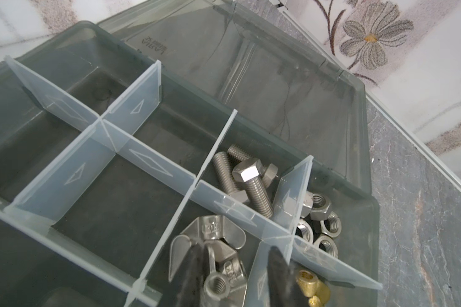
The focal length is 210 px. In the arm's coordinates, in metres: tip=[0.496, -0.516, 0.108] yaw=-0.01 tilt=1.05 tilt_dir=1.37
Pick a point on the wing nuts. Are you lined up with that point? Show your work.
Wing nuts: pixel (210, 230)
Going straight down, the gripper lands at: (200, 263)
Offset right in the image ≈ 0.004 m
Offset up in the image ≈ 0.020 m
Image right, in the arm's axes = (cos(yaw), sin(yaw)) = (cos(-0.01), sin(-0.01)) = (1.000, -0.010)
Image up, in the arm's axes = (-sin(yaw), cos(yaw)) = (0.010, 1.000)
Move = offset right · image right + offset up · image up = 0.004 · (1.000, -0.010) + 0.020 · (0.010, 1.000) = (0.004, 0.020) m
Goal = tip + move = (0.496, -0.516) + (0.004, 0.020) = (0.500, -0.496) m
Length of the move = √(0.004² + 0.020²) = 0.02040 m
Lined up (within 0.02 m)? 0.02040 ≥ 0.02, so no
